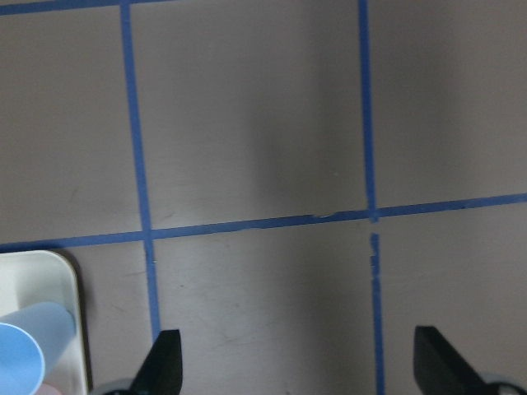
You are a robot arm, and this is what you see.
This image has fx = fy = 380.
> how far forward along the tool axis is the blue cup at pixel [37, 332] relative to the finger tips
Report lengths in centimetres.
About 16.7 centimetres.
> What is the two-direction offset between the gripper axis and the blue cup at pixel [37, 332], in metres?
Move 0.216 metres to the left and 0.081 metres down.
